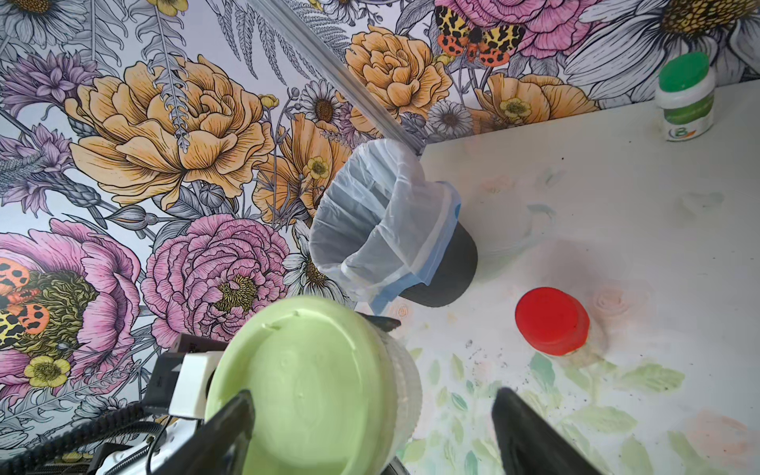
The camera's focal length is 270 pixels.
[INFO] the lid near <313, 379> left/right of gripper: Left.
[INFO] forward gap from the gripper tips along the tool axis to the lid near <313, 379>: 1.4 centimeters.
